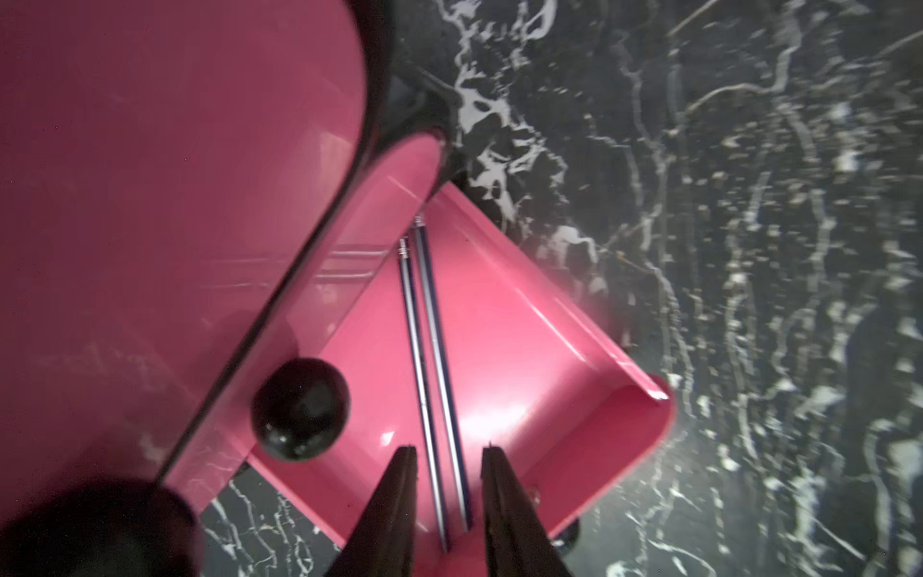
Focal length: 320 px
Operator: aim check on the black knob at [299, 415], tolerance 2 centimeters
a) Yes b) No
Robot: b) No
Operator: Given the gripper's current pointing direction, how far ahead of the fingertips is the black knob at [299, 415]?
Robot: 1.0 centimeters.
